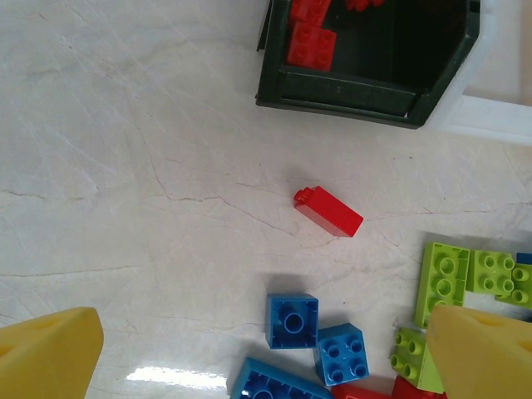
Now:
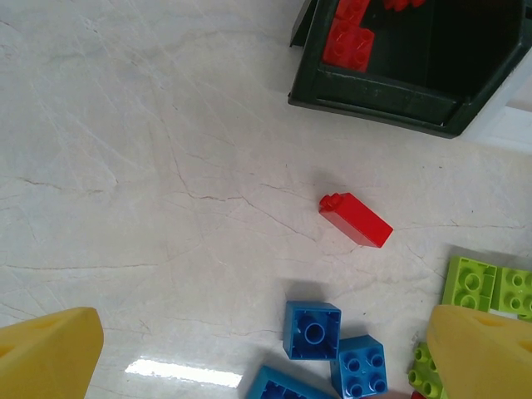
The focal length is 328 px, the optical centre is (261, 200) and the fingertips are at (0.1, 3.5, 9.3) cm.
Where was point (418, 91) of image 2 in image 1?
[379, 85]
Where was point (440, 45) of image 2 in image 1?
[402, 41]
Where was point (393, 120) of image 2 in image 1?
[358, 114]
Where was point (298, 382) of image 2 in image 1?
[282, 372]
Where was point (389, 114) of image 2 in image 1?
[353, 109]
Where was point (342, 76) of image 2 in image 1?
[304, 75]
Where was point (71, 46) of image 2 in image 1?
[47, 63]
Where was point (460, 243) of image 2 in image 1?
[435, 230]
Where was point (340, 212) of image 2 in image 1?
[311, 205]
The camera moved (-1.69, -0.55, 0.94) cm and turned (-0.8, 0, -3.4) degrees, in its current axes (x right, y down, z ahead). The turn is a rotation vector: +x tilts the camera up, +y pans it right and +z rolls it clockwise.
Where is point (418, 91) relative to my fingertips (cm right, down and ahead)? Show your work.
Match in image 1: (379, 85)
Lens distortion: small
Without the rotation = (379, 85) rotated by (0.8, 0, 3.4) degrees = (386, 87)
Shift in x = 386 − 418 = -32 px
Pixels from centre = 386 − 261 = 125 px
Depth = (focal length × move right − pixels from centre × move ahead) ÷ shift = (328 × (-1.69) − 125 × 0.94) ÷ (-32) = (-554.32 − 117.5) ÷ (-32) = -671.82 ÷ (-32) = 21.0 cm
Right of the camera ≈ 10.2 cm
Down from the camera ≈ -7.1 cm
Offset = (right, down, depth) − fingertips = (10.2, -7.1, 21.0) − (0.1, 3.5, 9.3) = (10.1, -10.6, 11.7) cm
Would the fingertips close on that exact spot? no
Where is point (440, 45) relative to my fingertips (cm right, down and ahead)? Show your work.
Match in image 1: (402, 41)
Lens distortion: small
Without the rotation = (402, 41) rotated by (0.8, 0, 3.4) degrees = (412, 44)
Shift in x = 412 − 440 = -28 px
Pixels from centre = 412 − 261 = 151 px
Depth = (focal length × move right − pixels from centre × move ahead) ÷ shift = (328 × (-1.69) − 151 × 0.94) ÷ (-28) = (-554.32 − 141.94) ÷ (-28) = -696.26 ÷ (-28) = 24.9 cm
Right of the camera ≈ 13.9 cm
Down from the camera ≈ -12.0 cm
Offset = (right, down, depth) − fingertips = (13.9, -12.0, 24.9) − (0.1, 3.5, 9.3) = (13.8, -15.5, 15.6) cm
Would the fingertips close on that exact spot? no
